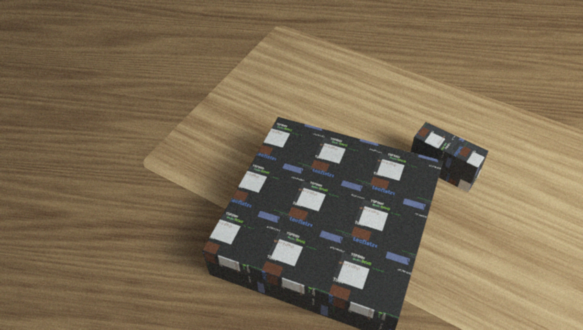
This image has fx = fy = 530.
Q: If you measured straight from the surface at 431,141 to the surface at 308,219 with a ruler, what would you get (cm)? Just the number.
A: 19.8
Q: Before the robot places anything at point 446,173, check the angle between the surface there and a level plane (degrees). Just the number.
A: 90
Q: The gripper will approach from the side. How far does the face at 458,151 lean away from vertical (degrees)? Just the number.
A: 90
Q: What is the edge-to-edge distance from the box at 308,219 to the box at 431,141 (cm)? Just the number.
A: 1.9
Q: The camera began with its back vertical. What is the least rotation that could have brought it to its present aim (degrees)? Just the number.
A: 51
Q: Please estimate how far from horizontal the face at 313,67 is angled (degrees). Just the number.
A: 0
